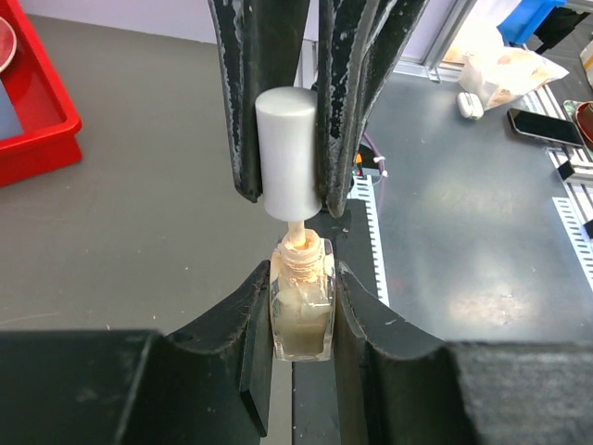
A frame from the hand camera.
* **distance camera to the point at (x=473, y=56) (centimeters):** 71.9
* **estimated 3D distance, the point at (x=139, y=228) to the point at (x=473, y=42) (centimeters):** 74.7
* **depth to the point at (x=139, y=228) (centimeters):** 46.9
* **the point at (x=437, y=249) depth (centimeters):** 53.7
